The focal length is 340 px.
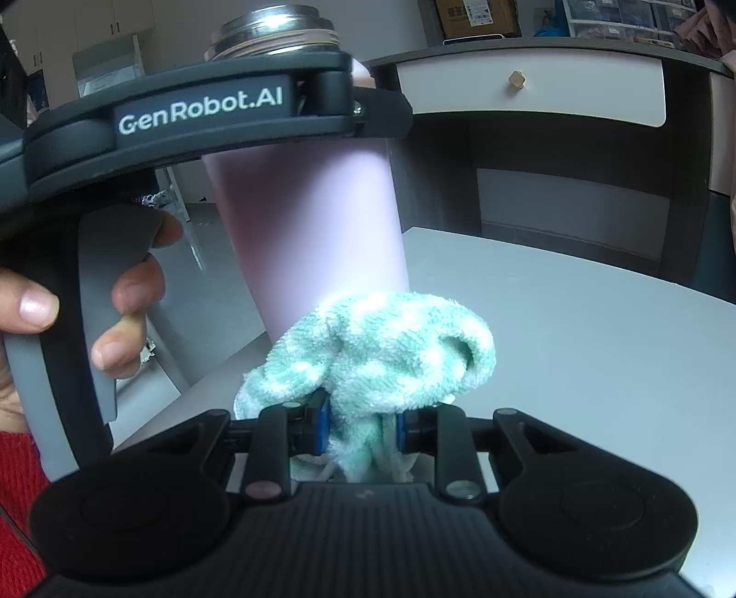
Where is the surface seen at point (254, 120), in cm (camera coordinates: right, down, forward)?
(-2.4, -4.1, 6.3)

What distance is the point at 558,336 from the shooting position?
0.202 m

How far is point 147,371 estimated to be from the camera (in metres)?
0.621

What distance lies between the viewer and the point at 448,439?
7.6 cm

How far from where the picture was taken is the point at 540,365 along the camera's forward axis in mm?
185

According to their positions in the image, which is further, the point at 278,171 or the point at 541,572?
the point at 278,171

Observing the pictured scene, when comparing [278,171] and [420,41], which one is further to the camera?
[420,41]

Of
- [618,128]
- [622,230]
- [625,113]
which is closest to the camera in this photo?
[625,113]

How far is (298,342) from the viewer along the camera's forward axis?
0.393ft

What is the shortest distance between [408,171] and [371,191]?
885 millimetres

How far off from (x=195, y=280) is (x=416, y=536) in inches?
86.43

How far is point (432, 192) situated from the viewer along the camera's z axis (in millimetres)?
1056

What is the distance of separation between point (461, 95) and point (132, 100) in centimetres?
73.2

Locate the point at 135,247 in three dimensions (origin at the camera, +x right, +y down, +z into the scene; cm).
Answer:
(-8.9, -2.5, 10.8)

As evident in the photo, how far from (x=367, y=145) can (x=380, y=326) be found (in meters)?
0.071

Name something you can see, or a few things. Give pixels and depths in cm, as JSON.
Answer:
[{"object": "green cloth", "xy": [382, 350], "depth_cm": 10.6}, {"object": "white table", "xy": [575, 322], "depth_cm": 20.8}]

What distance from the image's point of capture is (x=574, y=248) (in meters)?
1.155

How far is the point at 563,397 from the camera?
163 millimetres
